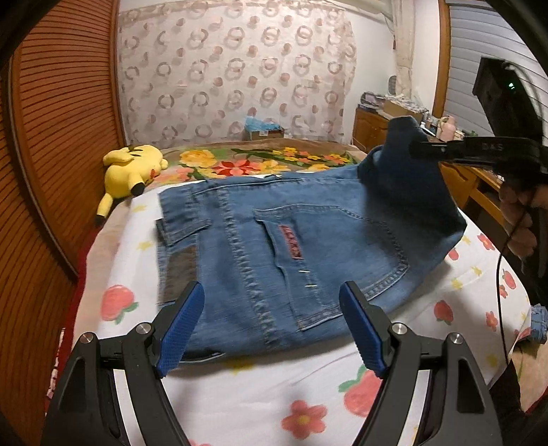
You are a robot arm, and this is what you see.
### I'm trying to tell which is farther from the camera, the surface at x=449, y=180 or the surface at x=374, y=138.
the surface at x=374, y=138

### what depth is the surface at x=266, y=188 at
about 0.29 m

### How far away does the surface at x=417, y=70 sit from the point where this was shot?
about 1.38 m

